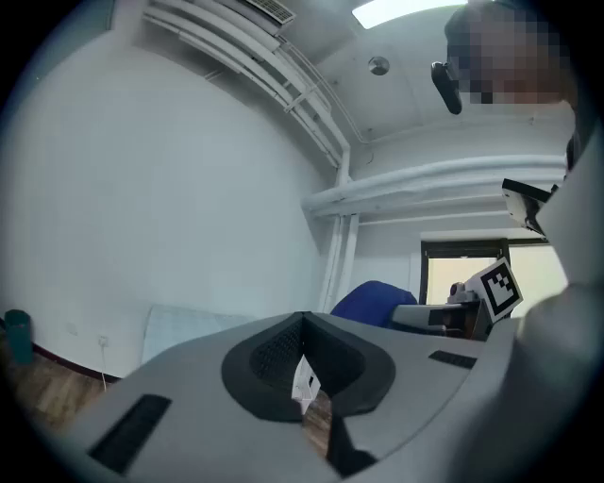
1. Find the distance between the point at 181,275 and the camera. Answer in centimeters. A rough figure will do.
It's roughly 77 centimeters from the lens.
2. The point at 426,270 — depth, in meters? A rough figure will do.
The camera is 1.14 meters from the point at 426,270.
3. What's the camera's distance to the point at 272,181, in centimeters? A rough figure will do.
It's about 130 centimeters away.
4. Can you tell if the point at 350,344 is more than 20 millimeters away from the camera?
yes
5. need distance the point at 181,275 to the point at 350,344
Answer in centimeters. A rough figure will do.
Estimated: 110 centimeters.
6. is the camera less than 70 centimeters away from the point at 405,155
no
